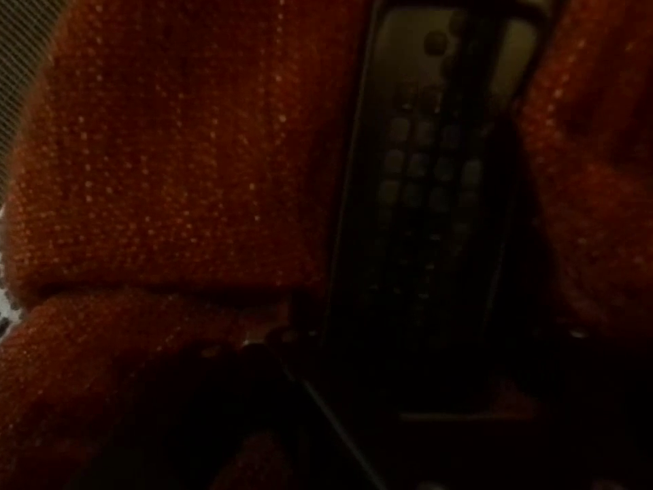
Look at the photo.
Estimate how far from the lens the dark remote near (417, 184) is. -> 14.1cm.
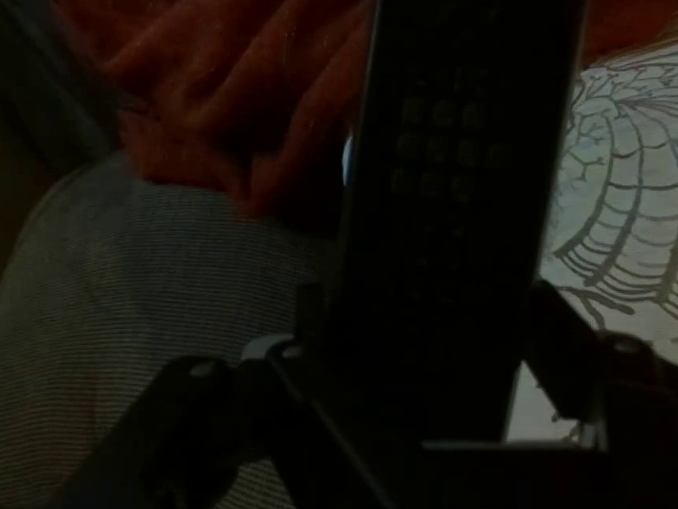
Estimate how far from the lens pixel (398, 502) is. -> 7.4cm.
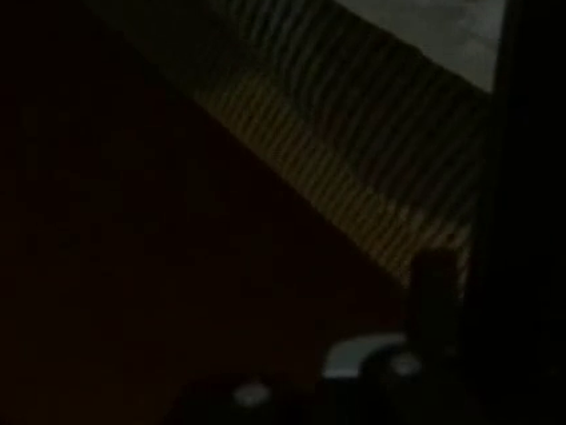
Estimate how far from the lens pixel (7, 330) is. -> 52.7cm.
